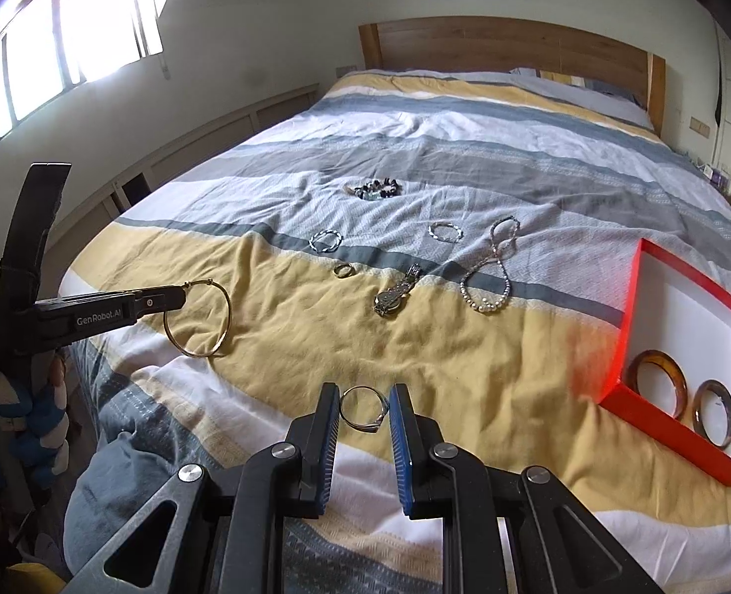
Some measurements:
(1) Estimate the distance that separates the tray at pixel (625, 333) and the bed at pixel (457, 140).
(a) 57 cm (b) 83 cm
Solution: a
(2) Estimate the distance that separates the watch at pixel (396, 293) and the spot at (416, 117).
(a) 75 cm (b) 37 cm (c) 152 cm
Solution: a
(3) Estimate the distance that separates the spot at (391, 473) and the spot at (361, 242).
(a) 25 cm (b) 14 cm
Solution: a
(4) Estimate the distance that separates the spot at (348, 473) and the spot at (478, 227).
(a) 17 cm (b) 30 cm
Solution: b
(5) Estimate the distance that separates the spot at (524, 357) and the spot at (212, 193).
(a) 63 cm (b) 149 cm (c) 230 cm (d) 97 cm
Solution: a
